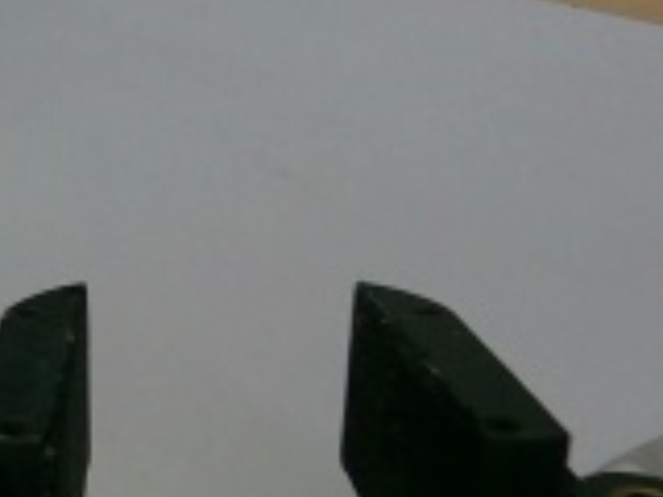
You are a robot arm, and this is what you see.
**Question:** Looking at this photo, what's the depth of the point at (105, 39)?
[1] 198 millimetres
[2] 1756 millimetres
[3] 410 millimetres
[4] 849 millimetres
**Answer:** 3

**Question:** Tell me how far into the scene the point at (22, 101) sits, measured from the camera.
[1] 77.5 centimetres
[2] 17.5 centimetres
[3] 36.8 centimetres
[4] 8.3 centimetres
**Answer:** 3

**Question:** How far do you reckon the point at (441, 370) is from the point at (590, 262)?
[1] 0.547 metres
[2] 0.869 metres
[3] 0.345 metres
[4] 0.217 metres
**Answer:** 4

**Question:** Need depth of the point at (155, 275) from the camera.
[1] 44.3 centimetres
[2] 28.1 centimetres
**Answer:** 2

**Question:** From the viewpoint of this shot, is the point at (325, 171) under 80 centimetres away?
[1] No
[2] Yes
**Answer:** 2

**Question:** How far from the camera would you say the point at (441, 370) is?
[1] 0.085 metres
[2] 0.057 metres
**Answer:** 1

